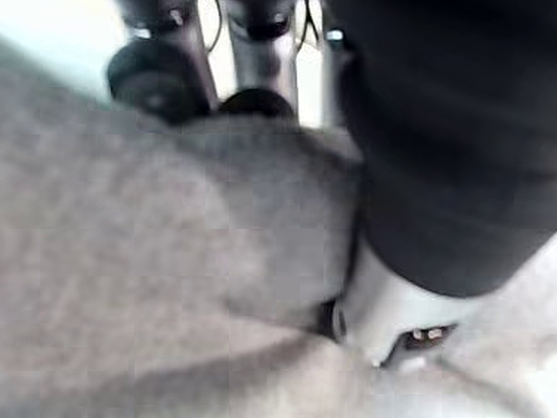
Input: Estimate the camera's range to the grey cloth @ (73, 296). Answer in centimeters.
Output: 10.8 centimeters.
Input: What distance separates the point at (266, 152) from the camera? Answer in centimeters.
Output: 10.6 centimeters.
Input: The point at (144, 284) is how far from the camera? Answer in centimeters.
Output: 11.0 centimeters.
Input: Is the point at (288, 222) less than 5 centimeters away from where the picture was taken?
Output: No.
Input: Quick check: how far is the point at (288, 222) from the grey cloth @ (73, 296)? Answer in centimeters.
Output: 5.2 centimeters.
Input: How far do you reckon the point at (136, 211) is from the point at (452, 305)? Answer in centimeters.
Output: 7.6 centimeters.
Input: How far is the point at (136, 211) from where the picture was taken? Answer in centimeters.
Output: 10.4 centimeters.
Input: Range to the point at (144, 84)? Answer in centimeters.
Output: 11.5 centimeters.
